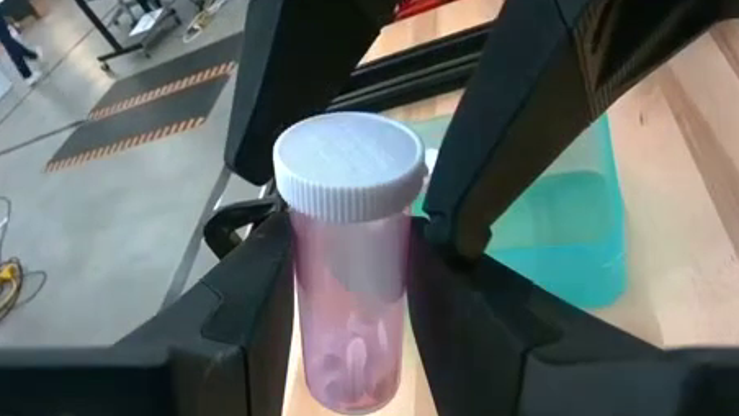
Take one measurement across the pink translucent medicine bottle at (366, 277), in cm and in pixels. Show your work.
Actual span ≈ 6.1 cm
Edge pixels: (342, 113), (385, 404)
Span in the image = √((385 − 342)² + (404 − 113)²) = 294 px
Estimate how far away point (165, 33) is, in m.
4.30
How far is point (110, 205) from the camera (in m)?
2.60
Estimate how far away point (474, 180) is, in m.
0.08
